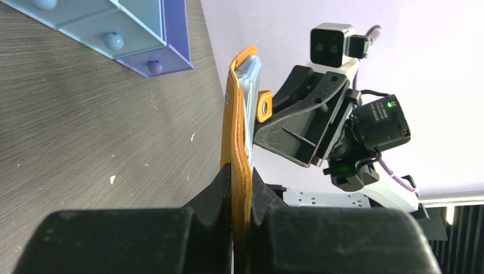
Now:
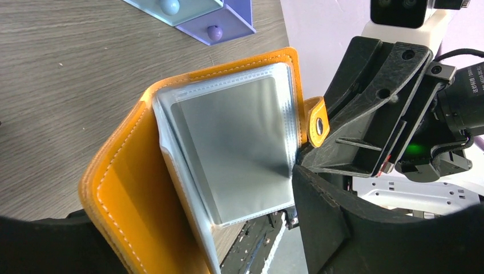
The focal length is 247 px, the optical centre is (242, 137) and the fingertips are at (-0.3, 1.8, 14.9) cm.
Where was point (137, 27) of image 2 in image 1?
[77, 59]
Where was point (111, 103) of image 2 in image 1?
[50, 137]
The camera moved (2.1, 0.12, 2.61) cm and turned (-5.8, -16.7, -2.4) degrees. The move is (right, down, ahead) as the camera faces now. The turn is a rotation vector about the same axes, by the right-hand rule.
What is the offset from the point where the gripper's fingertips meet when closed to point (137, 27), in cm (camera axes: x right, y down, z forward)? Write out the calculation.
Same point in image 1: (77, 59)
Lens distortion: small
Without the rotation = (77, 59) rotated by (5.8, 16.7, 2.4) degrees = (166, 38)
Parallax in x = 166 − 137 = 29 px
Pixels from centre = 166 − 242 = -76 px
Depth = (focal length × move right − pixels from centre × move ahead) / parallax = (247 × 2.1 − (-76) × 2.61) / 29 = (518.7 − (-198.36)) / 29 = 717.06 / 29 = 24.7 cm
Right of the camera = (x − centre x) × depth / focal length = (137 − 242) × 24.7 / 247 = -10.5 cm
Down from the camera = (y − centre y) × depth / focal length = (27 − 137) × 24.7 / 247 = -11.0 cm
From the fingertips = (right, down, depth) − fingertips = (-10.5, -11.0, 24.7) − (-0.3, 1.8, 14.9) = (-10.2, -12.8, 9.8) cm
Between the fingers? no
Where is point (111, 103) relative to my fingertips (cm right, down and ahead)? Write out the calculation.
Same point in image 1: (50, 137)
Lens distortion: small
Without the rotation = (50, 137) rotated by (5.8, 16.7, 2.4) degrees = (146, 108)
Parallax in x = 146 − 111 = 35 px
Pixels from centre = 146 − 242 = -96 px
Depth = (focal length × move right − pixels from centre × move ahead) / parallax = (247 × 2.1 − (-96) × 2.61) / 35 = (518.7 − (-250.56)) / 35 = 769.26 / 35 = 22.0 cm
Right of the camera = (x − centre x) × depth / focal length = (111 − 242) × 22.0 / 247 = -11.7 cm
Down from the camera = (y − centre y) × depth / focal length = (103 − 137) × 22.0 / 247 = -3.0 cm
From the fingertips = (right, down, depth) − fingertips = (-11.7, -3.0, 22.0) − (-0.3, 1.8, 14.9) = (-11.4, -4.8, 7.1) cm
Between the fingers? no
